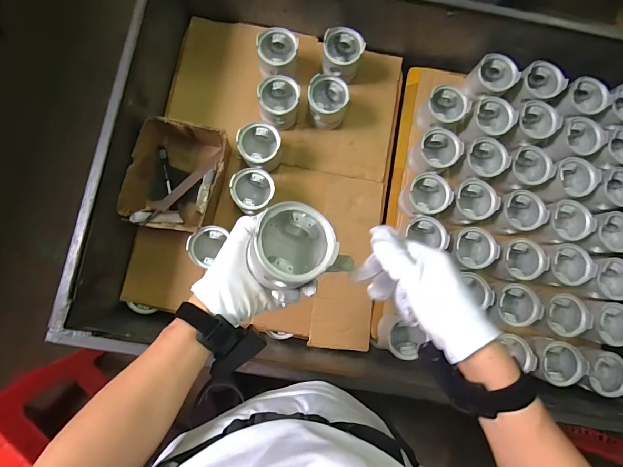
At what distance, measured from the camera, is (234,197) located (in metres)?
0.68

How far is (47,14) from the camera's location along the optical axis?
138.5cm

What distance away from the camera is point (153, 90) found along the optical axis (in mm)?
719

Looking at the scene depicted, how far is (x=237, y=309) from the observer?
40.0cm

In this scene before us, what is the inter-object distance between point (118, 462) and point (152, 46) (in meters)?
0.70

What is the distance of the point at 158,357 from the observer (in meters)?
0.35

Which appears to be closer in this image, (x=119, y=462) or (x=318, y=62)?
(x=119, y=462)

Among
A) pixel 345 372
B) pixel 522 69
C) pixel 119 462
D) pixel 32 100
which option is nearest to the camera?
pixel 119 462

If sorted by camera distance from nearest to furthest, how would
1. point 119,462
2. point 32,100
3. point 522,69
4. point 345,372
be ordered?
1. point 119,462
2. point 345,372
3. point 522,69
4. point 32,100

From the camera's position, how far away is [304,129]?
0.79 meters

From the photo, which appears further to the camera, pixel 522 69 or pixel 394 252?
pixel 522 69

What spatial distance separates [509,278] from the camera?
2.353 feet

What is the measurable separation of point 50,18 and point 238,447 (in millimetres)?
1813

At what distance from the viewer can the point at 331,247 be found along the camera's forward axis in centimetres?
36.5

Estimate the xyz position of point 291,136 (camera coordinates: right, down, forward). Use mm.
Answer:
(-46, -220, 784)

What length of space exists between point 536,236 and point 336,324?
1.553 ft

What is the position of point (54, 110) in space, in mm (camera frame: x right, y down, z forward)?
(-1137, -545, 1527)

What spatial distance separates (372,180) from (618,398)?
0.65 m

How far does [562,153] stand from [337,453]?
29.96 inches

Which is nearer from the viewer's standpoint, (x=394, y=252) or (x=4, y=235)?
(x=394, y=252)

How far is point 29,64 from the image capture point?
140.9 cm

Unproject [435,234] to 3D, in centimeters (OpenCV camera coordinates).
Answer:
(25.5, 0.3, 71.4)

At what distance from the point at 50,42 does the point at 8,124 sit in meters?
0.38
